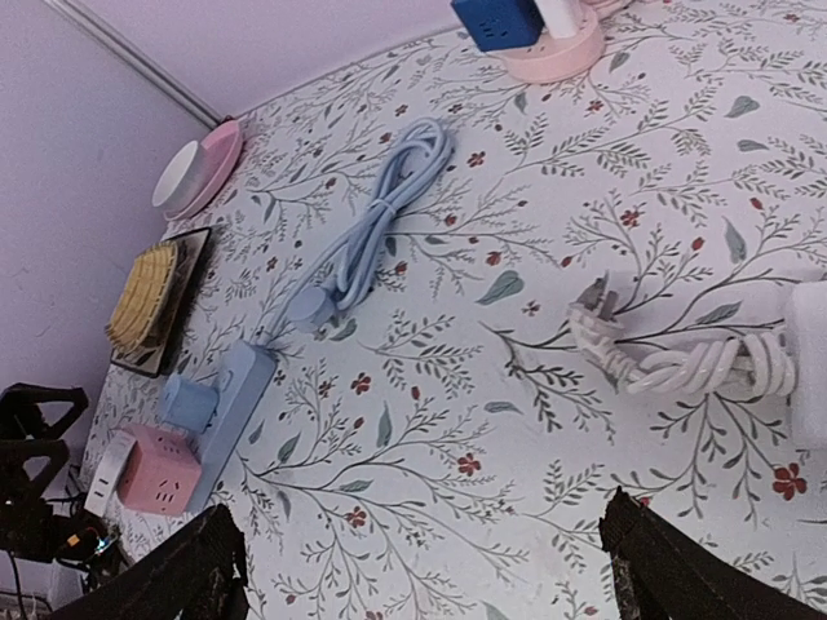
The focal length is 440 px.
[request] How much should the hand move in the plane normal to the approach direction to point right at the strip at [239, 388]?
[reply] It's 14.8 cm left and 12.3 cm down in the gripper's frame.
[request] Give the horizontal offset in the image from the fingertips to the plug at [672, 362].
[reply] Should be 12.5 cm right.
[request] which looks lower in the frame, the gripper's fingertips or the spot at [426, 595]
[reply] The spot at [426, 595] is lower in the frame.
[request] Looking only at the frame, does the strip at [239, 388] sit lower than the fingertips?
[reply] No.
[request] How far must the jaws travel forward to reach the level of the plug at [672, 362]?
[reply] Around 9.8 cm to go.
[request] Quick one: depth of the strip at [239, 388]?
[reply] It's about 34.8 cm away.
